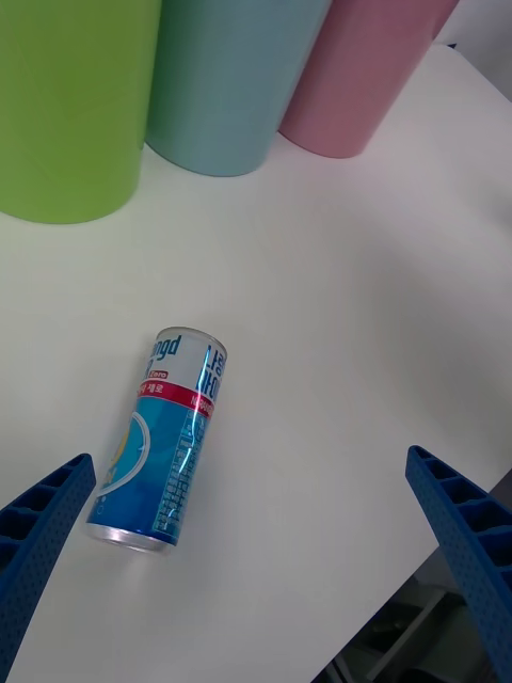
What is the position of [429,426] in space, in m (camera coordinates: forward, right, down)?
(0.356, 0.149, 0.070)

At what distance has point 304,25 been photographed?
31.8cm

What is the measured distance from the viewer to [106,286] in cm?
32.7

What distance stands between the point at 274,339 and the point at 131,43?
223 mm

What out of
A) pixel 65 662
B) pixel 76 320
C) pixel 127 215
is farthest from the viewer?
pixel 127 215

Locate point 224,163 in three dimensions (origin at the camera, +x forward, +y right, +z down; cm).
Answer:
(40.8, -2.9, -17.6)

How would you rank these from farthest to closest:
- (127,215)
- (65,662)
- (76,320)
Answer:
(127,215) > (76,320) > (65,662)

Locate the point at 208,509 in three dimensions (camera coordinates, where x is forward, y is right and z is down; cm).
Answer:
(27.3, -3.0, 10.8)

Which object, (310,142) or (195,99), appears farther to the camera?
(310,142)

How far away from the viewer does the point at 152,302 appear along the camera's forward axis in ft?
1.090

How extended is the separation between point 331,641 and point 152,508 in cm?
14.8

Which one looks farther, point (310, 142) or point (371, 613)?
point (310, 142)

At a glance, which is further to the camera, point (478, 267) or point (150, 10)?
point (478, 267)

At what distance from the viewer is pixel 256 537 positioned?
10.80 inches

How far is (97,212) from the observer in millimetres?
345

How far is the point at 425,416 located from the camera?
359 millimetres

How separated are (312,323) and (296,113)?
0.252 meters

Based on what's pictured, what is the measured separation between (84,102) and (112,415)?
0.657 feet

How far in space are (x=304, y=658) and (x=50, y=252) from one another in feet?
1.092

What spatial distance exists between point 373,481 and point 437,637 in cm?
34.3

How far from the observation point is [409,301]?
0.420 metres

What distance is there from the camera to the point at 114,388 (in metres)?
0.290

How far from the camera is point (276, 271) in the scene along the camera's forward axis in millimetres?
387
